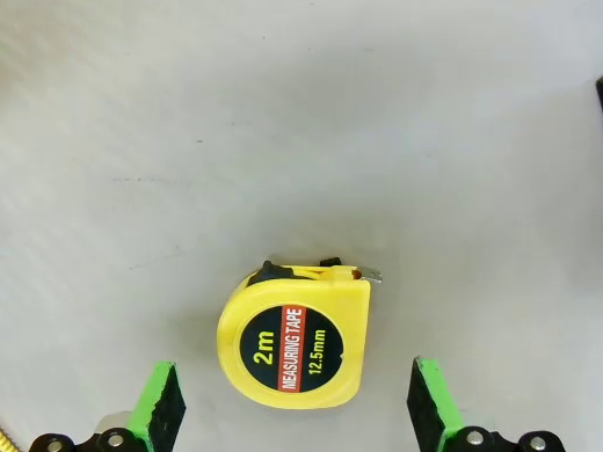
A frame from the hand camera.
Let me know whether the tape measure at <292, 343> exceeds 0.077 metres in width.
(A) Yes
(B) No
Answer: B
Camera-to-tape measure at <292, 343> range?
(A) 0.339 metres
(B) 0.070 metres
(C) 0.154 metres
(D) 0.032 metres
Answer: C
